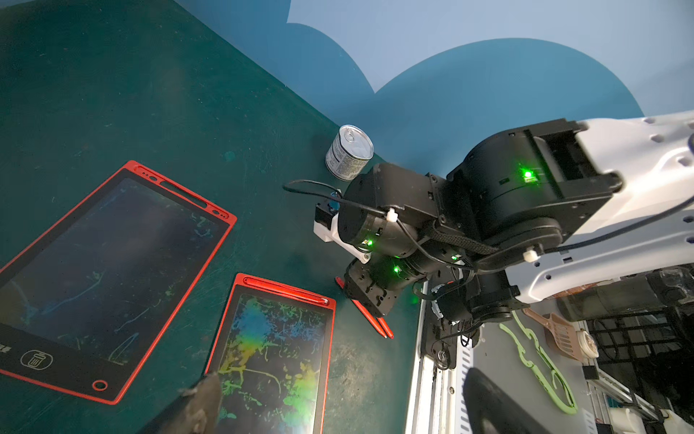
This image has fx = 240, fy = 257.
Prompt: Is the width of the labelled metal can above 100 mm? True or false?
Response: false

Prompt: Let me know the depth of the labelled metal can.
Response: 419 mm

